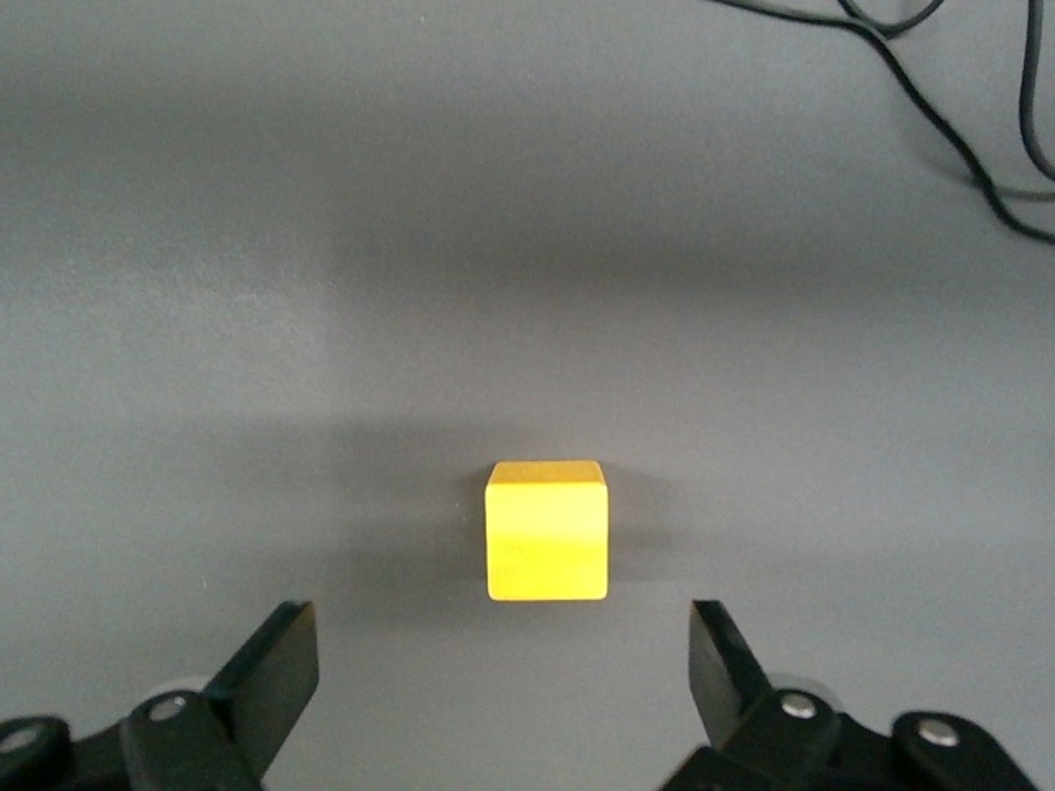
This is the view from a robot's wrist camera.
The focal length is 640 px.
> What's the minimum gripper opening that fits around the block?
4.9 centimetres.
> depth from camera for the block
25.7 centimetres.
